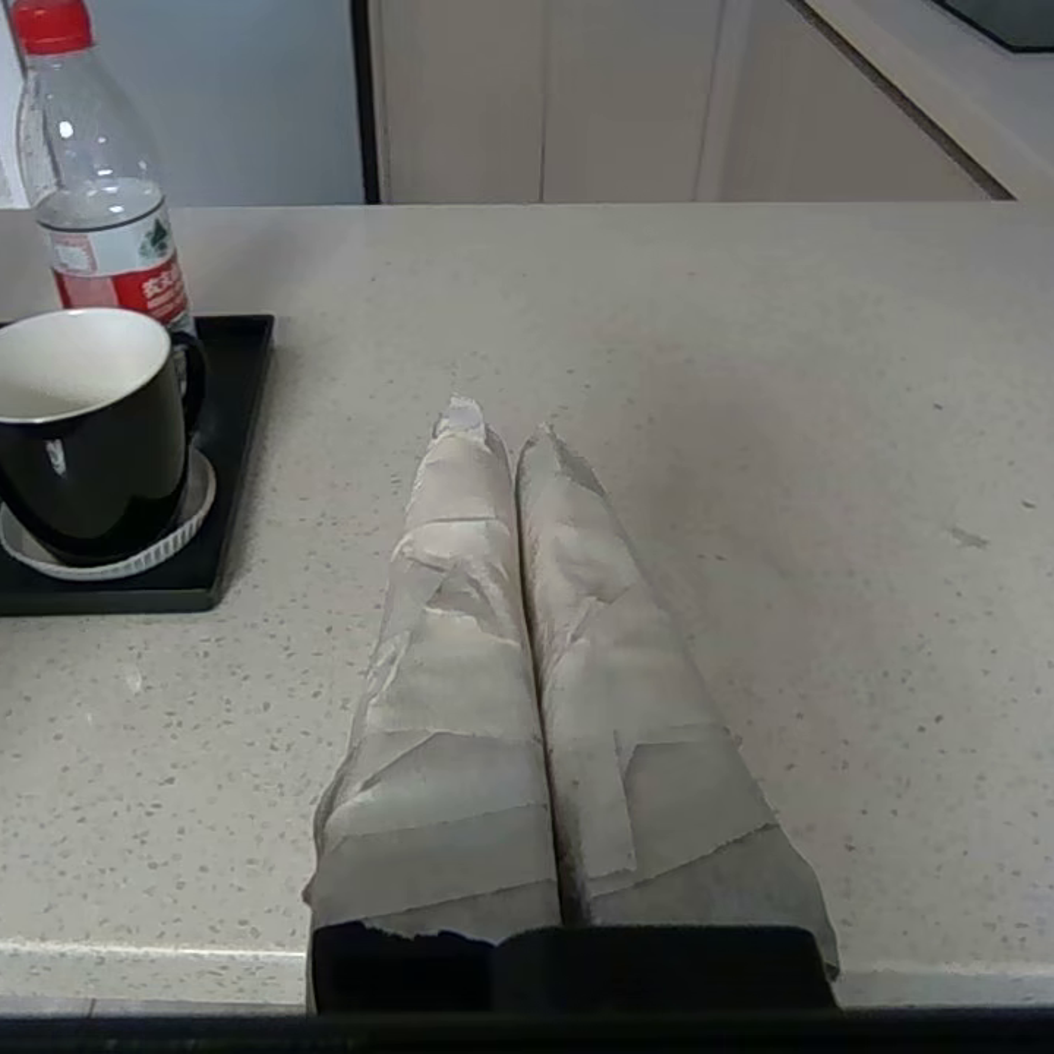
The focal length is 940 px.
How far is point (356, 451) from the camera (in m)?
0.49
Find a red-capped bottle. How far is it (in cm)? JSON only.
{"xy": [84, 141], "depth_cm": 44.3}
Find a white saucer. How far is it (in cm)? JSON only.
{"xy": [25, 551], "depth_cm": 43.1}
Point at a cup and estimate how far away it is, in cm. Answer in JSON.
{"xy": [104, 422], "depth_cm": 37.9}
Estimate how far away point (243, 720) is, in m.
0.37
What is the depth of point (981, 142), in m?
0.86
